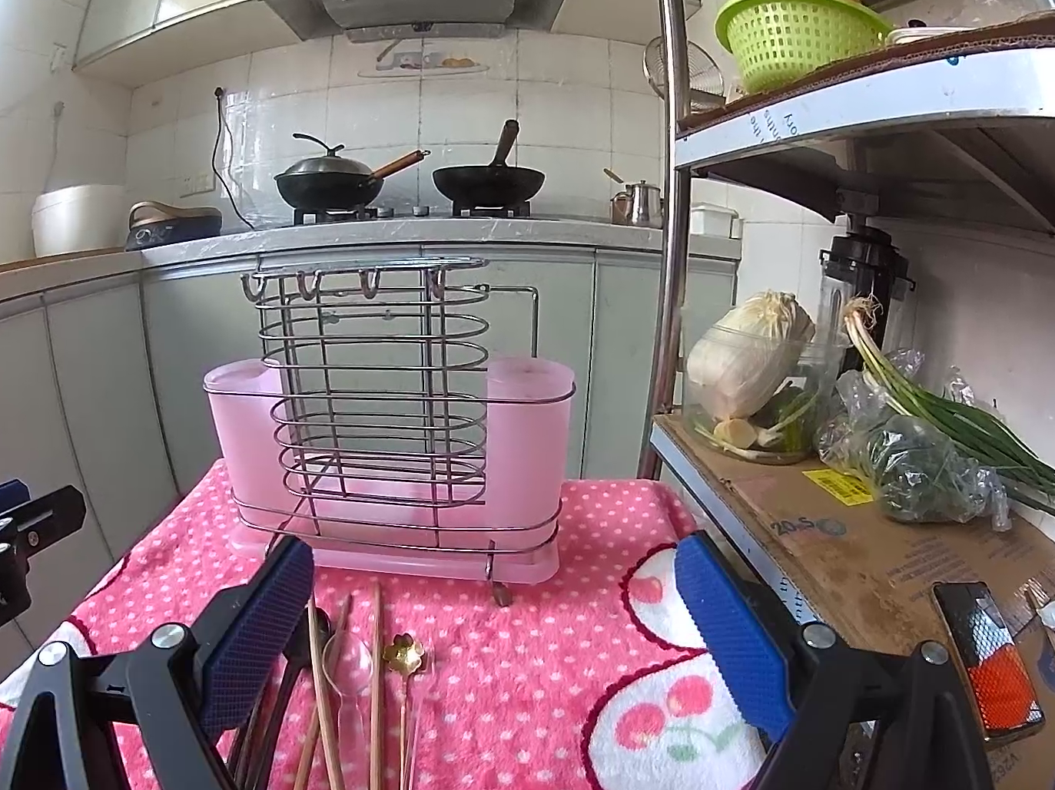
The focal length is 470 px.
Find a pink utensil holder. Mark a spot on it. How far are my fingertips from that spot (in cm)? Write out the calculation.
Where the fingertips would meet: at (498, 535), depth ≈ 12.9 cm
Pink utensil holder: at (529, 391), depth ≈ 29.1 cm
Ahead = object depth - fingertip depth = 29.1 - 12.9 = 16.2 cm
Right of the fingertips ≈ 2.0 cm
Down from the fingertips ≈ -4.4 cm
Straight-line distance = sqrt(ahead^2 + right^2 + down^2) = sqrt(16.2^2 + 2.0^2 + (-4.4)^2) = 16.9 cm
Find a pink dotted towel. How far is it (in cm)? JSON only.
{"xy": [588, 751], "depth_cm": 21.0}
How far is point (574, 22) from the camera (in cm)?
119.9
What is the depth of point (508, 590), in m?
0.343
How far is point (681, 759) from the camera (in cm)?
19.5
